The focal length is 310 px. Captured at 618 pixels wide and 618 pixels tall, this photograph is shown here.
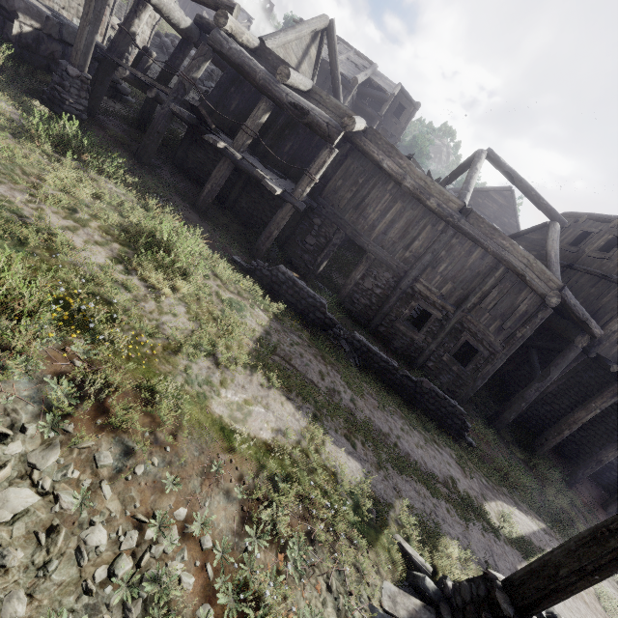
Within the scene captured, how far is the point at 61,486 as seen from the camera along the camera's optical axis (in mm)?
2850

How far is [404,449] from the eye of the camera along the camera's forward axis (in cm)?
720

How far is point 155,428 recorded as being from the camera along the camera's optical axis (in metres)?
3.84

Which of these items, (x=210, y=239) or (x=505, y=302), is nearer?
(x=210, y=239)

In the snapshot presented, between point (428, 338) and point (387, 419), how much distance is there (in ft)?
18.7

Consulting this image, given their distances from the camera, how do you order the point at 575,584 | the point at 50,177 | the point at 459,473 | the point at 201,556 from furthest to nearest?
the point at 459,473 > the point at 50,177 > the point at 575,584 > the point at 201,556

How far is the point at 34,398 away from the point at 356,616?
4.45 meters

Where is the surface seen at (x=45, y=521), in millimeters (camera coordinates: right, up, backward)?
(-2227, -1802, -2615)

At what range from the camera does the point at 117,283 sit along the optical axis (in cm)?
509

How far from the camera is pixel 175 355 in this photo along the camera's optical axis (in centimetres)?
480

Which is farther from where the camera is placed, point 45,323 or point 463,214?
point 463,214

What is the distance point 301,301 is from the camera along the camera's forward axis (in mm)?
9094

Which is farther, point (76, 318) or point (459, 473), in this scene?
point (459, 473)

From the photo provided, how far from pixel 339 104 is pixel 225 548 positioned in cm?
1219

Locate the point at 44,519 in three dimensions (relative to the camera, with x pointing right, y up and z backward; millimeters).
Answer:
(-2244, -1784, -2625)

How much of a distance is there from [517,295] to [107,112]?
16.3 metres

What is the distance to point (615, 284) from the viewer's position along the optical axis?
501 inches

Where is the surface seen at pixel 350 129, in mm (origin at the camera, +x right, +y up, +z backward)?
(1160, 5063, -8734)

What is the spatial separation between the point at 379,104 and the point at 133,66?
28.0 meters

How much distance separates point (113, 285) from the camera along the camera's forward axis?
4992 mm

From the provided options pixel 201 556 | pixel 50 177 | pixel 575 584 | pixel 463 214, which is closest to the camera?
pixel 201 556

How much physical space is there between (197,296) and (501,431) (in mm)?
14483

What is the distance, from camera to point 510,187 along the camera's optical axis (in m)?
26.7
